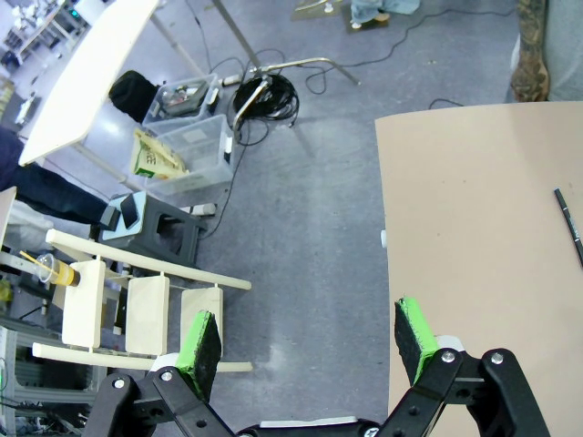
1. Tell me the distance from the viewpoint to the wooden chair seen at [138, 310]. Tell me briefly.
3.8 feet from the camera.
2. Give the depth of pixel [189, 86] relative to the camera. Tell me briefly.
Around 6.8 feet.
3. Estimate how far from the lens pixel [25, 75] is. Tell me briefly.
Estimated at 15.0 feet.
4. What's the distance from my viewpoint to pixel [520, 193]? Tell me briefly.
Pixel [520, 193] sits about 1.4 feet away.
